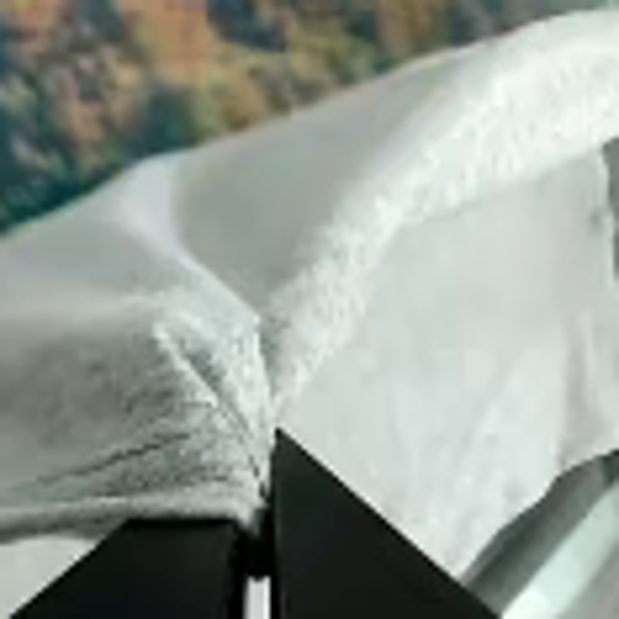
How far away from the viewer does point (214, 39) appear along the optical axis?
46.6cm

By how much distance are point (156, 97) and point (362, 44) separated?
0.139 m

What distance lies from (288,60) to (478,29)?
0.550ft

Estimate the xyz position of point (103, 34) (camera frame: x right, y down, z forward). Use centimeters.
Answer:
(-6.9, -9.2, 41.9)

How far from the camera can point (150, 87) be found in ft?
1.436

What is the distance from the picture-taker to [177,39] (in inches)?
17.70

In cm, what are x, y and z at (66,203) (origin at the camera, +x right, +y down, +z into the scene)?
(-7.8, -3.4, 40.4)

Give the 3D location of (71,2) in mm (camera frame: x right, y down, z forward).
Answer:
(-77, -100, 408)

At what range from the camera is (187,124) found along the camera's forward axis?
45.4 cm

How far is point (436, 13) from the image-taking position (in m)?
0.604

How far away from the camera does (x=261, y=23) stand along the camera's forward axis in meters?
0.490

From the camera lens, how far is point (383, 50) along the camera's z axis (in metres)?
0.562

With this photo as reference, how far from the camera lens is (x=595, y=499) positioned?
0.773 m

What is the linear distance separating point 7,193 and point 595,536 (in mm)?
494

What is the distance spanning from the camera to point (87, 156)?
0.412 meters
